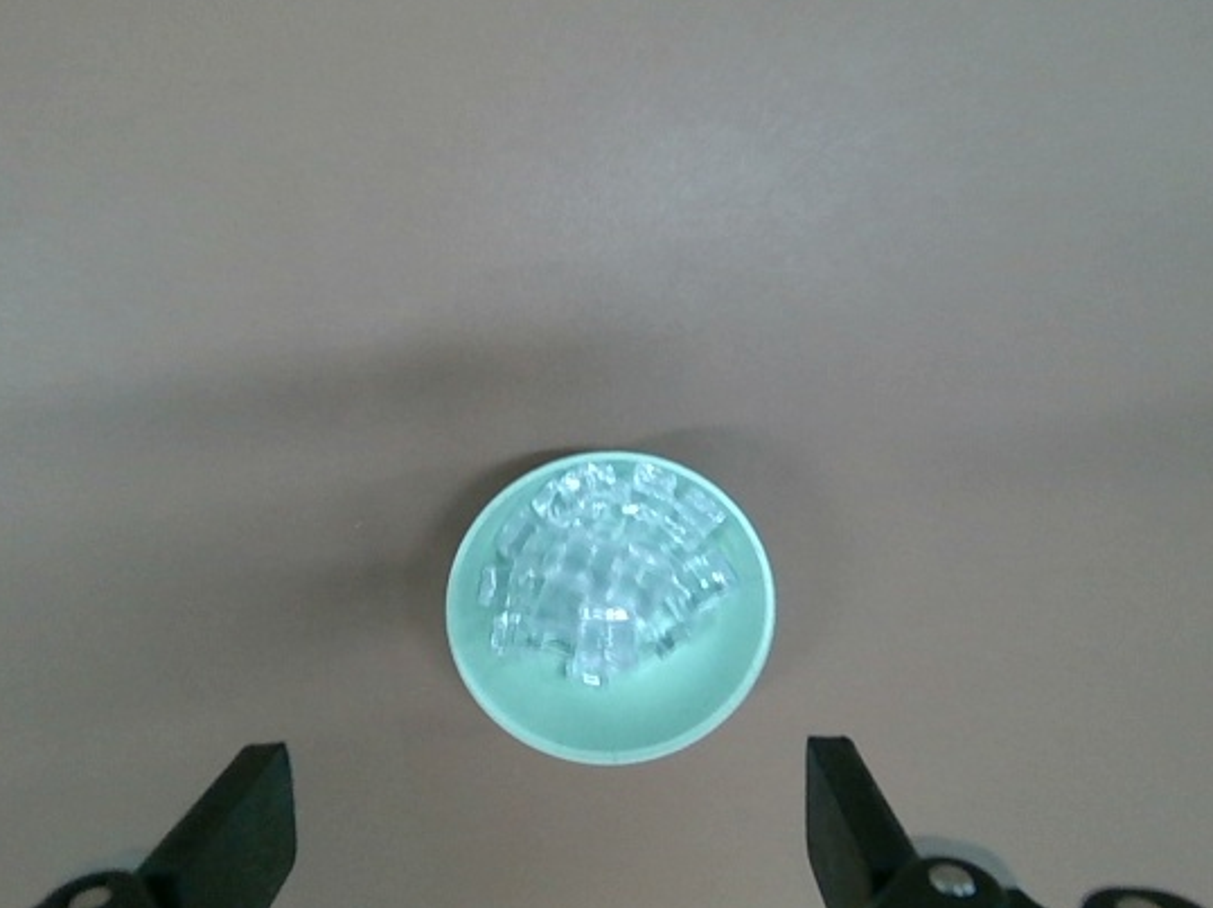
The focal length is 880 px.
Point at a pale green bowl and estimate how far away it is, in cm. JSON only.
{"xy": [659, 706], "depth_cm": 38.3}
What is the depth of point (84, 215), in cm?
37.3
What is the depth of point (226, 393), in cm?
38.9
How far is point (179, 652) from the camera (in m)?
0.410
